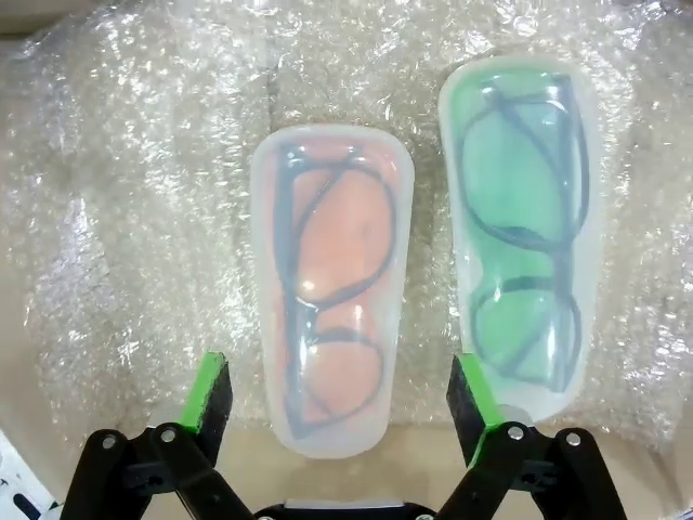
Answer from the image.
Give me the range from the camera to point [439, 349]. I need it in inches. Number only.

7.5

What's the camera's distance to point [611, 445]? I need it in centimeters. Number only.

17.9

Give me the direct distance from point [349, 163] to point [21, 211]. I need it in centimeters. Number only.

16.0

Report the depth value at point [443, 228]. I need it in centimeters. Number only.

16.4

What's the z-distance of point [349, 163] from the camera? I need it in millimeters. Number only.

155

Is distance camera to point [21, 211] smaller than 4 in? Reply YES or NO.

NO.

